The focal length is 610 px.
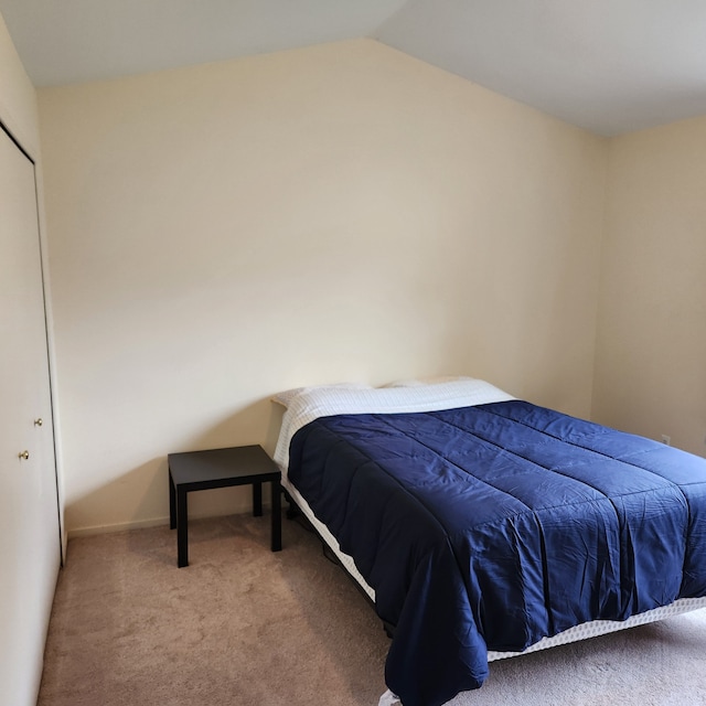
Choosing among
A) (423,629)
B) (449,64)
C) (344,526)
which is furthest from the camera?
(449,64)

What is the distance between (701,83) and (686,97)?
178mm

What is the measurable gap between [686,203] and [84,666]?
3.63 meters

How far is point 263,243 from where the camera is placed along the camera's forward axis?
10.7 feet

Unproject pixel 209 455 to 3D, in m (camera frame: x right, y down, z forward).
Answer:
(-0.74, 0.53, 3.17)

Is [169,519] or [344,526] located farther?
[169,519]

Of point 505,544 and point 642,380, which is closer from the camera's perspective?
point 505,544

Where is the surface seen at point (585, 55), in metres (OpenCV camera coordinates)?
(1.09, -1.40, 2.89)

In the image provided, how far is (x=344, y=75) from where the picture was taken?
331 centimetres

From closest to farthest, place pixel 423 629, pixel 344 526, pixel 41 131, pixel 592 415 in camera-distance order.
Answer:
pixel 423 629
pixel 344 526
pixel 41 131
pixel 592 415

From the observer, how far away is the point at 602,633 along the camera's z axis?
208cm

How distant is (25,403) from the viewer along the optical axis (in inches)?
81.3

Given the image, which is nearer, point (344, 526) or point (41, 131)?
point (344, 526)

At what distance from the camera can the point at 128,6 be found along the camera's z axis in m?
2.10

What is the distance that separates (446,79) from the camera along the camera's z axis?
3.52 m

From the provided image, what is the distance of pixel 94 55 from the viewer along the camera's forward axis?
250 centimetres

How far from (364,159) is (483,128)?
80cm

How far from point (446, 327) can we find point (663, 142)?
163 centimetres

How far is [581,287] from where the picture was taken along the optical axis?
4.06 m

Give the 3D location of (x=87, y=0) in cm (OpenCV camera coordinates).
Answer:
(-86, -114, 199)

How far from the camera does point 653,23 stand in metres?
2.51

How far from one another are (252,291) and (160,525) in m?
1.33

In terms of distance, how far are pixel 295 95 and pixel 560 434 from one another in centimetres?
218
